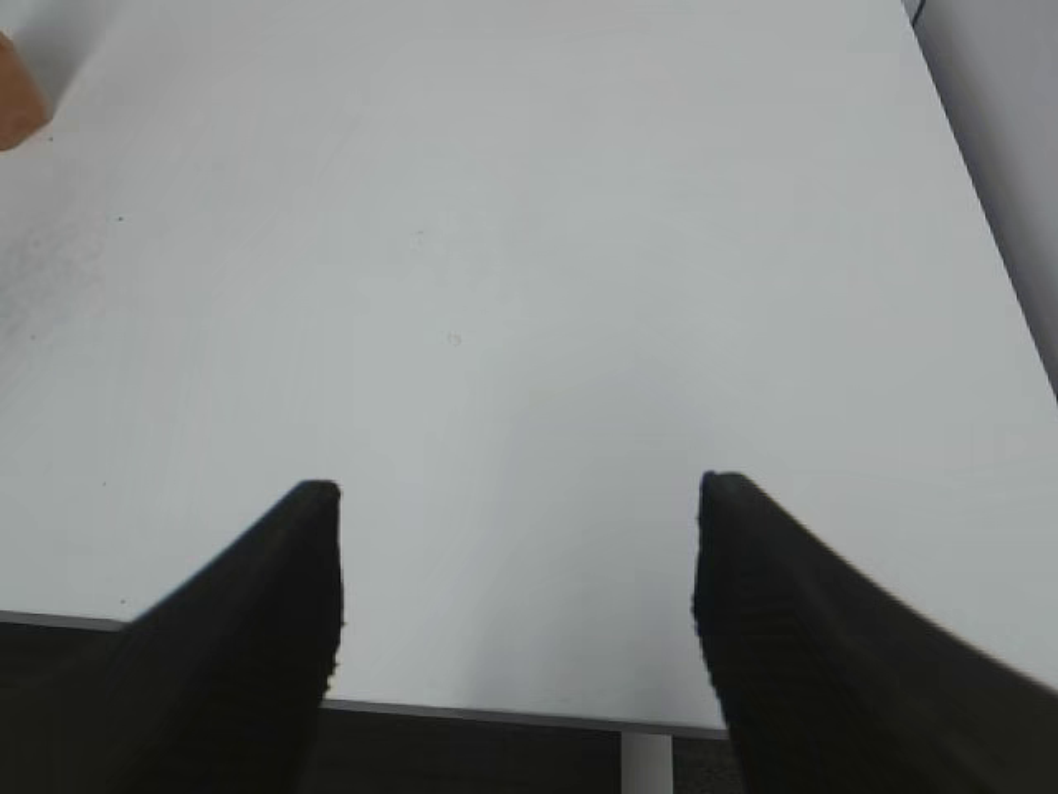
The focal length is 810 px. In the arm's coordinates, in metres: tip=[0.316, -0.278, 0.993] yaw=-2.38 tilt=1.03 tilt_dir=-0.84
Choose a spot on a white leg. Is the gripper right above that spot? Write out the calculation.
White leg: at (645, 753)
Where the gripper would land: (493, 777)
Offset right in the image ≈ 0.063 m
Offset up in the image ≈ 0.013 m
Image right, in the arm's axes = (cos(yaw), sin(yaw)) = (cos(-2.38), sin(-2.38)) = (-0.724, -0.690)
Image up, in the arm's axes = (-sin(yaw), cos(yaw)) = (0.690, -0.724)
Move = offset right * image right + offset up * image up = 0.063 * (-0.724, -0.690) + 0.013 * (0.690, -0.724) = (-0.037, -0.053) m
New position = tip + move = (0.316, -0.278) + (-0.037, -0.053) = (0.279, -0.331) m
Length of the move = sqrt((-0.037)^2 + (-0.053)^2) = 0.065 m
Lined up (within 0.02 m)? 0.065 >= 0.02, so no
